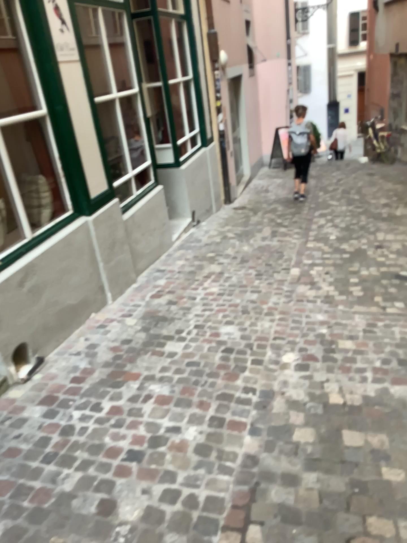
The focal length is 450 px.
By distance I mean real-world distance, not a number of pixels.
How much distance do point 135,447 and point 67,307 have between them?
1.36 meters

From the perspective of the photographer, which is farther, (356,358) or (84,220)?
(84,220)

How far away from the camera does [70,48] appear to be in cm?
326

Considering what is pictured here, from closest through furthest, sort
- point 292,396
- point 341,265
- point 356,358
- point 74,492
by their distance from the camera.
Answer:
point 74,492, point 292,396, point 356,358, point 341,265

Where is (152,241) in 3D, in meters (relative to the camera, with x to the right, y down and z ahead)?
(-0.54, -0.25, 4.80)

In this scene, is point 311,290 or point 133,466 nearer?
point 133,466

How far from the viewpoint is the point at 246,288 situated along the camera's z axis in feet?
12.9

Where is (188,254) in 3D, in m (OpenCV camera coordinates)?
(-0.15, -0.12, 4.95)

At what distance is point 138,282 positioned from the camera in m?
4.24

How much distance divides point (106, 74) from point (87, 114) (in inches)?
34.5

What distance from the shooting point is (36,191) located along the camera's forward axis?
9.98 ft

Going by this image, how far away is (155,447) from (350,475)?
0.88m

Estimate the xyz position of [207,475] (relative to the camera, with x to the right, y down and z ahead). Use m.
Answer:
(0.02, 0.91, 1.94)

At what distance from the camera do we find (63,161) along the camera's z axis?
331cm

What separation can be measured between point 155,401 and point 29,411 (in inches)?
26.7

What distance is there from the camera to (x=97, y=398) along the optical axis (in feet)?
8.22

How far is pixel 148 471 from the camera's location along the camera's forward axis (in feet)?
6.50

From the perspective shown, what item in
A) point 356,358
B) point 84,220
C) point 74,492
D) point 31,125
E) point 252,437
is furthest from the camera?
point 84,220

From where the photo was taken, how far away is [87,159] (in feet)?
11.4

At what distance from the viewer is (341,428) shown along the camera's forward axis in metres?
2.14

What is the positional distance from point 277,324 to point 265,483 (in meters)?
1.48

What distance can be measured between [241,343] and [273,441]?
3.14 ft

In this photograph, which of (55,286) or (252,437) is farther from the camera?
(55,286)
